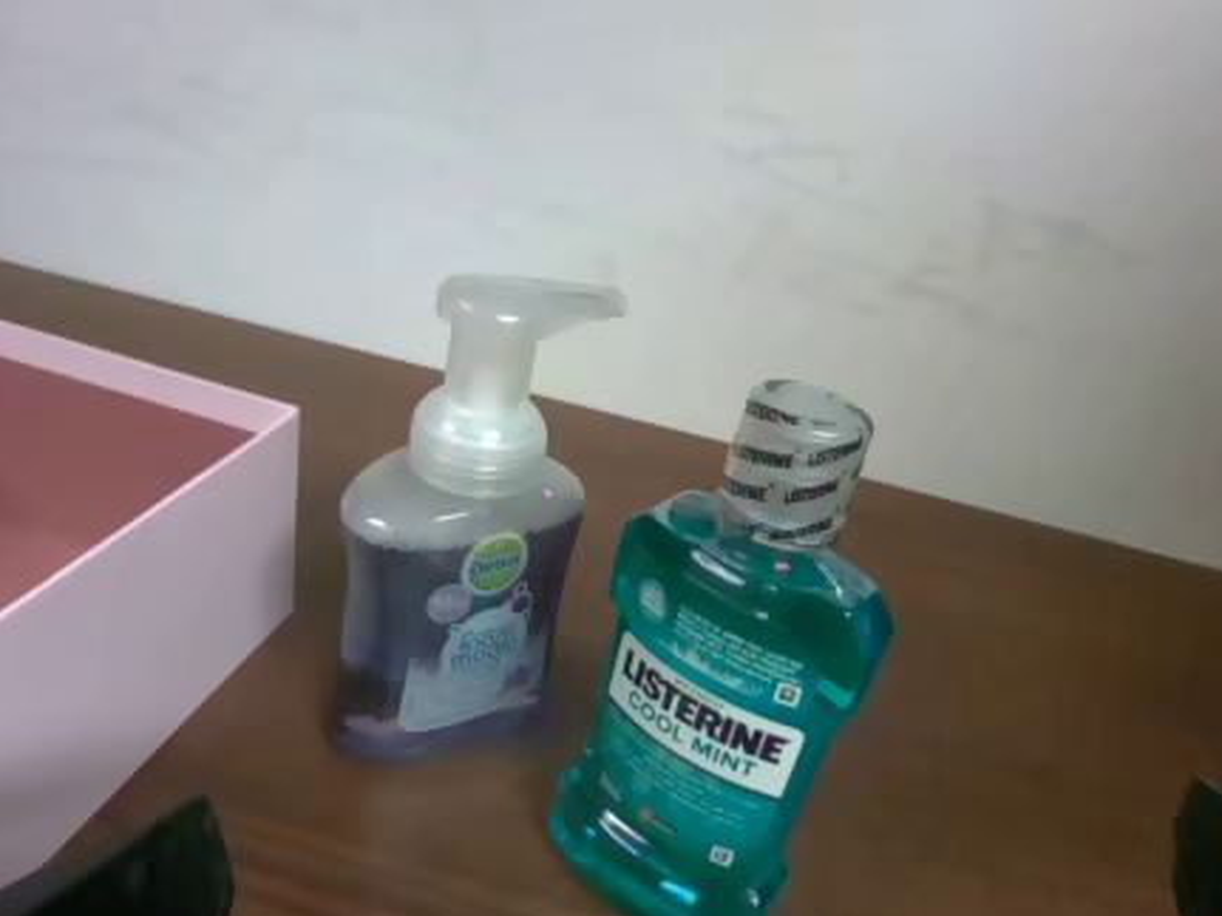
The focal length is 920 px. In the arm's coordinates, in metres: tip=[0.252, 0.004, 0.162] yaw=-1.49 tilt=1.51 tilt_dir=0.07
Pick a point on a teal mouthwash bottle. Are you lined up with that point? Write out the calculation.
Teal mouthwash bottle: pixel (755, 619)
Spot straight below the gripper: below the picture
Error right in the picture ≈ 0.033 m
Error up in the picture ≈ 0.123 m
Picture right, in the arm's axes = (cos(yaw), sin(yaw)) = (cos(-1.49), sin(-1.49)) = (0.081, -0.997)
Picture up, in the arm's axes = (-sin(yaw), cos(yaw)) = (0.997, 0.081)
Move = error right × picture right + error up × picture up = 0.033 × (0.081, -0.997) + 0.123 × (0.997, 0.081) = (0.125, -0.023) m
Goal = tip + move = (0.252, 0.004) + (0.125, -0.023) = (0.377, -0.019) m
Distance to move = √(0.125² + (-0.023)²) = 0.127 m
Lined up (within 0.02 m)? 0.127 ≥ 0.02, so no
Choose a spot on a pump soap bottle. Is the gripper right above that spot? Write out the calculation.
Pump soap bottle: pixel (460, 511)
Spot straight below the gripper: below the picture
Error right in the picture ≈ -0.051 m
Error up in the picture ≈ 0.180 m
Picture right, in the arm's axes = (cos(yaw), sin(yaw)) = (cos(-1.49), sin(-1.49)) = (0.081, -0.997)
Picture up, in the arm's axes = (-sin(yaw), cos(yaw)) = (0.997, 0.081)
Move = error right × picture right + error up × picture up = -0.051 × (0.081, -0.997) + 0.180 × (0.997, 0.081) = (0.175, 0.065) m
Goal = tip + move = (0.252, 0.004) + (0.175, 0.065) = (0.427, 0.069) m
Distance to move = √(0.175² + 0.065²) = 0.187 m
Lined up (within 0.02 m)? 0.187 ≥ 0.02, so no
